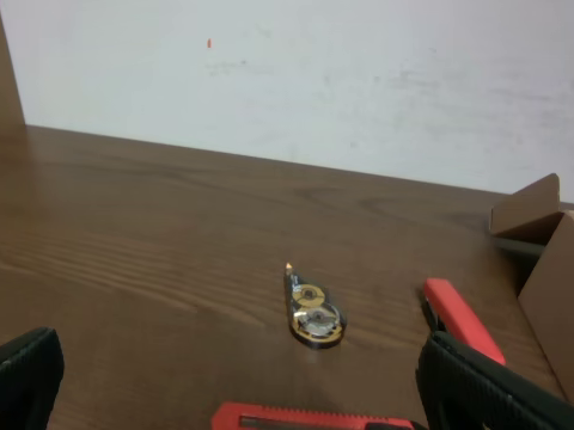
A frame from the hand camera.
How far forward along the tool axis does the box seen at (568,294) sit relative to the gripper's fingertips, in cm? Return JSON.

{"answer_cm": 17.3}

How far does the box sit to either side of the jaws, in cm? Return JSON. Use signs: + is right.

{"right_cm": 25.9}

